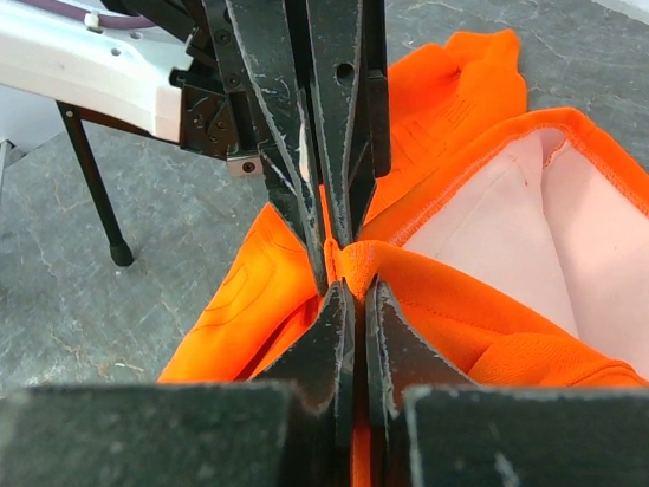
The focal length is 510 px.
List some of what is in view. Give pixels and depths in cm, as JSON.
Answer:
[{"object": "jacket", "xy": [603, 303], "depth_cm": 30.2}]

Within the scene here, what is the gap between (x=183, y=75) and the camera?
0.311 metres

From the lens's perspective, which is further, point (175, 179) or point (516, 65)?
point (175, 179)

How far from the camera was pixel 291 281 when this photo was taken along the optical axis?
37.2 cm

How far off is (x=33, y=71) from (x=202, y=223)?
221mm

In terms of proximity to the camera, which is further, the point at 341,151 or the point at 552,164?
the point at 552,164

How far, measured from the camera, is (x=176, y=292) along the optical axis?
0.473 metres

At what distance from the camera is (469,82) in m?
0.427

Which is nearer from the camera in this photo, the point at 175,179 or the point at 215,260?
the point at 215,260

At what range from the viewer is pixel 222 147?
0.336 metres

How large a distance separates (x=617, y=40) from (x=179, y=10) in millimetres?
374

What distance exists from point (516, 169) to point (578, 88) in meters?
0.153

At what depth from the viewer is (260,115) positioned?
0.215 m

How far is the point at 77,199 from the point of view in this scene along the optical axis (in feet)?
2.121

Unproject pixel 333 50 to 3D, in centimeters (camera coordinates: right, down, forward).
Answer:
(0.4, -7.2, 19.0)

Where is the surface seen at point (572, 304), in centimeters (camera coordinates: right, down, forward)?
(15.7, 3.8, 31.0)

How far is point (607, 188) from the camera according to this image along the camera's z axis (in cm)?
34.1

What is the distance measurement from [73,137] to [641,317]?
17.39 inches
